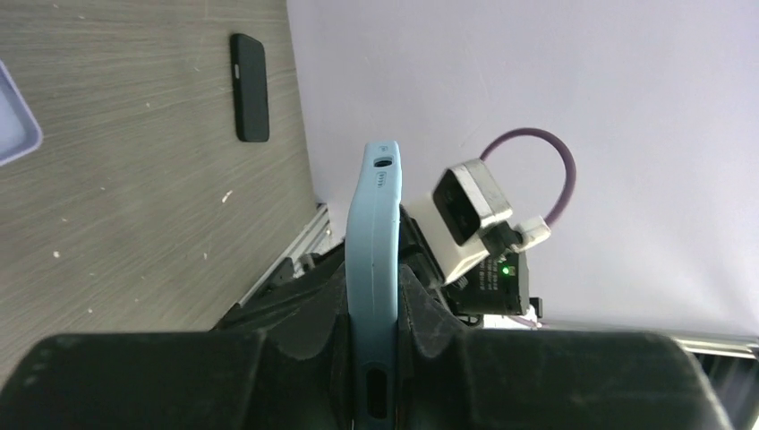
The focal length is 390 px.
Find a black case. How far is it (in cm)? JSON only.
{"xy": [249, 58], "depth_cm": 56.2}
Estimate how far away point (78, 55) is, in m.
0.333
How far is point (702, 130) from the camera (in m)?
0.662
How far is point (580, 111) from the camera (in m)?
0.690
